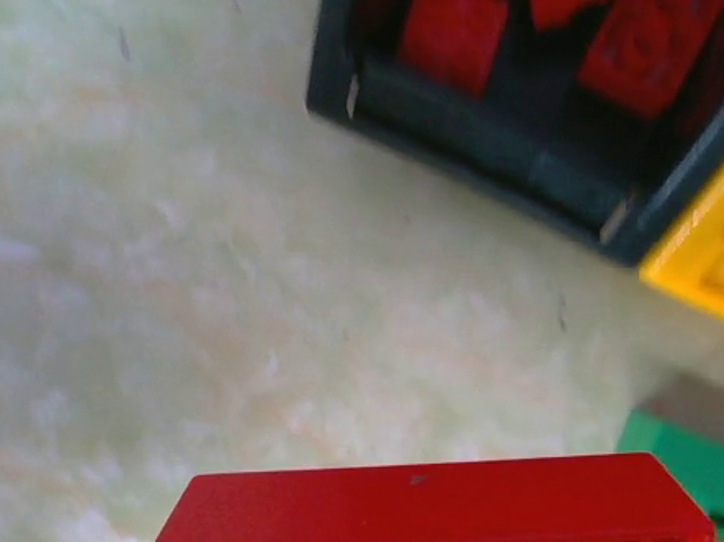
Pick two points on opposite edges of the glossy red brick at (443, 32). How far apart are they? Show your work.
True size: about 3.1 cm
Opposite edges: (408, 21), (497, 49)
Size in the image = sqrt((497 - 408)^2 + (49 - 21)^2) = 93 px
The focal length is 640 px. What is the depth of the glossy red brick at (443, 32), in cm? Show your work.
Distance from the camera = focal length * true size / size in the image = 640 * 3.1 / 93 = 21.3 cm
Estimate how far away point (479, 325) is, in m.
0.233
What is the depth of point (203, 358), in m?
0.233
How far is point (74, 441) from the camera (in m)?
0.232
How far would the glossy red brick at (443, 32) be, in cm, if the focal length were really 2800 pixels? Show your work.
Distance from the camera = focal length * true size / size in the image = 2800 * 3.1 / 93 = 93.3 cm
